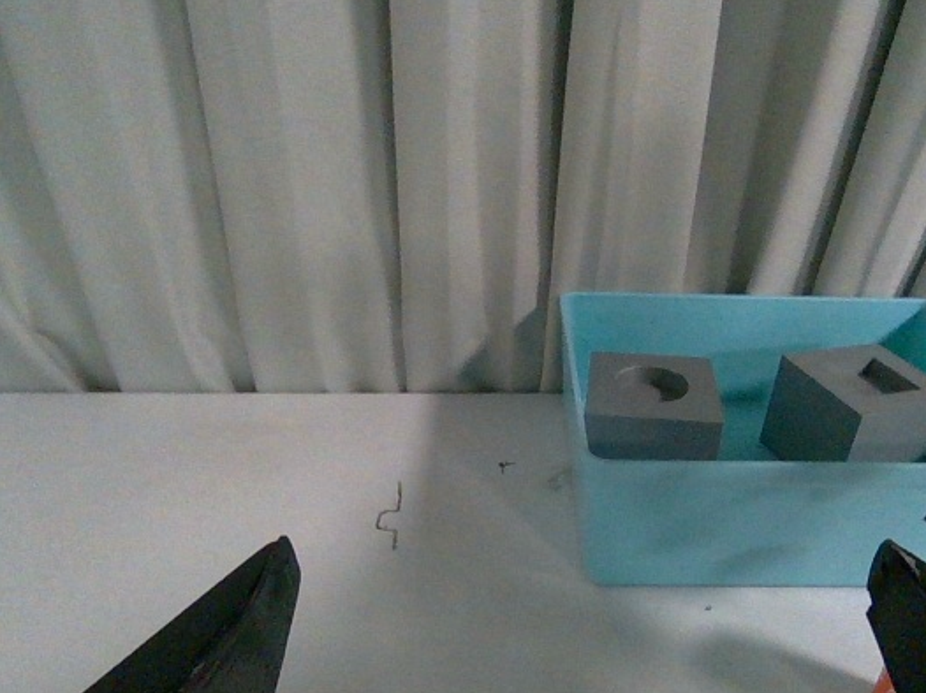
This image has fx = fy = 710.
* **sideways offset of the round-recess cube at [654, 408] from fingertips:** Right 86 mm.
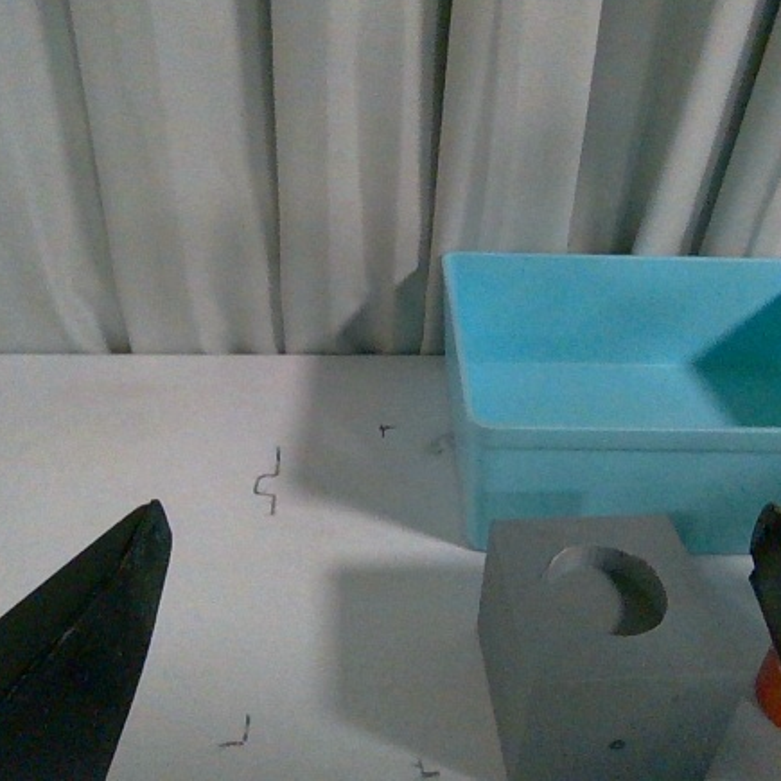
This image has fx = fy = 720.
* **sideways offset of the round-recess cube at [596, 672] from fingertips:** Right 71 mm.
